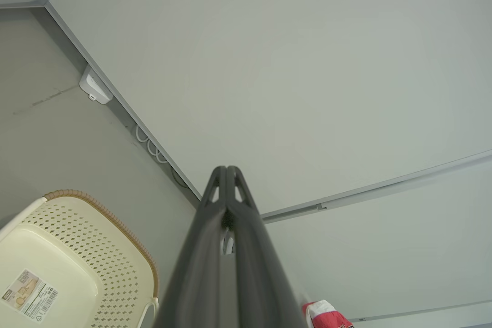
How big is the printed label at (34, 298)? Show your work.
Actual size ≈ 7.9 cm
Endpoints: (12, 283), (50, 308)
Apparent size = √((50 - 12)² + (308 - 283)²) = 45 px
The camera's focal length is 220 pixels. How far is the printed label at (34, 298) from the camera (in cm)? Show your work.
Depth = focal length · actual size / apparent size = 220 · 7.9 / 45 = 38.6 cm
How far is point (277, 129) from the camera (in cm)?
68.6
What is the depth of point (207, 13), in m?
0.523
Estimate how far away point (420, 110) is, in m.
0.614
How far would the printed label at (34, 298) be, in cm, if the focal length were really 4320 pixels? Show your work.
Depth = focal length · actual size / apparent size = 4320 · 7.9 / 45 = 758.4 cm
